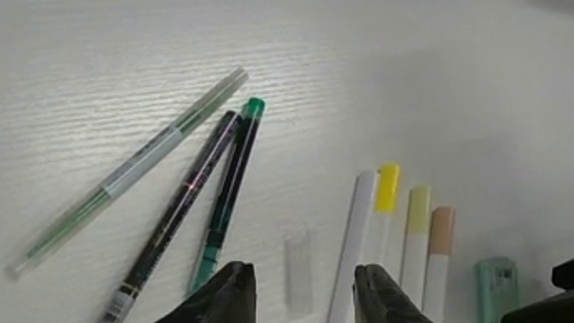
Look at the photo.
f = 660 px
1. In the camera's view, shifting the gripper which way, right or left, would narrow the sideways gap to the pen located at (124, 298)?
left
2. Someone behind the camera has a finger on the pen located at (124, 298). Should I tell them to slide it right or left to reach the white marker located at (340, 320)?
right
